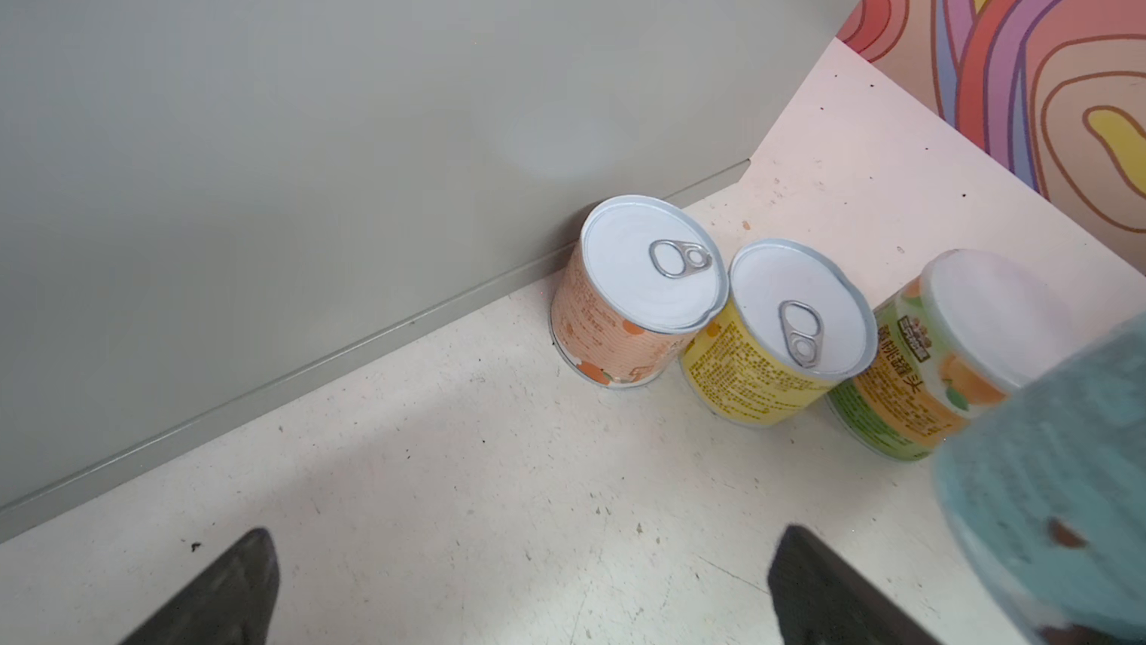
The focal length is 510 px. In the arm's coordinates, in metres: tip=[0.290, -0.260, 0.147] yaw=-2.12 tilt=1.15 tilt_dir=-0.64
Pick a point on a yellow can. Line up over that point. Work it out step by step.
Yellow can: pixel (787, 341)
Where the gripper would land: (447, 637)
Offset right in the picture ≈ 0.141 m
Offset up in the picture ≈ 0.103 m
Picture right, in the arm's axes = (cos(yaw), sin(yaw)) = (cos(-2.12), sin(-2.12)) = (-0.522, -0.853)
Picture up, in the arm's axes = (-sin(yaw), cos(yaw)) = (0.853, -0.522)
Move = offset right · picture right + offset up · picture up = 0.141 · (-0.522, -0.853) + 0.103 · (0.853, -0.522) = (0.014, -0.174) m
Goal = tip + move = (0.290, -0.260) + (0.014, -0.174) = (0.304, -0.434) m
Distance to move = √(0.014² + (-0.174)²) = 0.175 m
Lined up to begin with (within 0.02 m)? 0.175 ≥ 0.02, so no
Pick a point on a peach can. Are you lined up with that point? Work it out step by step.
Peach can: pixel (647, 282)
Where the gripper would land: (447, 637)
Offset right in the picture ≈ 0.077 m
Offset up in the picture ≈ 0.126 m
Picture right, in the arm's axes = (cos(yaw), sin(yaw)) = (cos(-2.12), sin(-2.12)) = (-0.522, -0.853)
Picture up, in the arm's axes = (-sin(yaw), cos(yaw)) = (0.853, -0.522)
Move = offset right · picture right + offset up · picture up = 0.077 · (-0.522, -0.853) + 0.126 · (0.853, -0.522) = (0.067, -0.131) m
Goal = tip + move = (0.290, -0.260) + (0.067, -0.131) = (0.357, -0.391) m
Distance to move = √(0.067² + (-0.131)²) = 0.147 m
Lined up (within 0.02 m)? 0.147 ≥ 0.02, so no
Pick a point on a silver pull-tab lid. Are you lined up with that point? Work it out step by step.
Silver pull-tab lid: pixel (696, 259)
Where the gripper would land: (447, 637)
Offset right in the picture ≈ 0.105 m
Offset up in the picture ≈ 0.142 m
Picture right, in the arm's axes = (cos(yaw), sin(yaw)) = (cos(-2.12), sin(-2.12)) = (-0.522, -0.853)
Picture up, in the arm's axes = (-sin(yaw), cos(yaw)) = (0.853, -0.522)
Move = offset right · picture right + offset up · picture up = 0.105 · (-0.522, -0.853) + 0.142 · (0.853, -0.522) = (0.066, -0.164) m
Goal = tip + move = (0.290, -0.260) + (0.066, -0.164) = (0.356, -0.424) m
Distance to move = √(0.066² + (-0.164)²) = 0.177 m
Lined up (within 0.02 m)? 0.177 ≥ 0.02, so no
